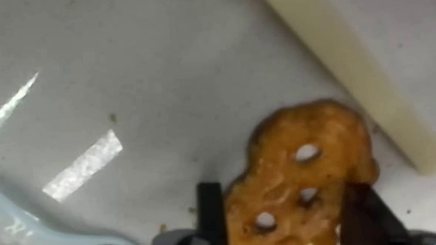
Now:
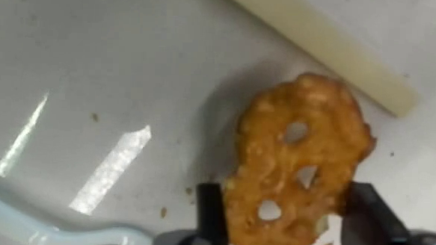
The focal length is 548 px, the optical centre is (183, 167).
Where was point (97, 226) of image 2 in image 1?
[90, 231]
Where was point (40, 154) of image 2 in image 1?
[46, 145]
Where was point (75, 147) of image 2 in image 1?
[86, 145]
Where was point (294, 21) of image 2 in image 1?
[342, 58]
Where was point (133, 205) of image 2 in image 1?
[133, 215]
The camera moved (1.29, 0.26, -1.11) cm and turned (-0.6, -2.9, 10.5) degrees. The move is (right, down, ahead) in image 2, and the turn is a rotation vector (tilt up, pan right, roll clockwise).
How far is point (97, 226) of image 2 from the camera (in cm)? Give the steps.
Same point in image 1: (90, 231)
Lens distortion: small
With the camera's turn undone = (90, 231) rotated by (0.6, 2.9, -10.5) degrees = (131, 238)
Disparity in x = 131 - 97 = 34 px
Pixels from centre = 131 - 183 = -52 px
Depth = (focal length * move right - pixels from centre * move ahead) / disparity = (548 * 1.29 - (-52) * (-1.11)) / 34 = (706.92 - 57.72) / 34 = 649.2 / 34 = 19.1 cm
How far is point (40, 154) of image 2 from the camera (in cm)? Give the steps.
Same point in image 1: (46, 145)
Lens distortion: small
With the camera's turn undone = (46, 145) rotated by (0.6, 2.9, -10.5) degrees = (73, 162)
Disparity in x = 73 - 40 = 33 px
Pixels from centre = 73 - 183 = -110 px
Depth = (focal length * move right - pixels from centre * move ahead) / disparity = (548 * 1.29 - (-110) * (-1.11)) / 33 = (706.92 - 122.1) / 33 = 584.82 / 33 = 17.7 cm
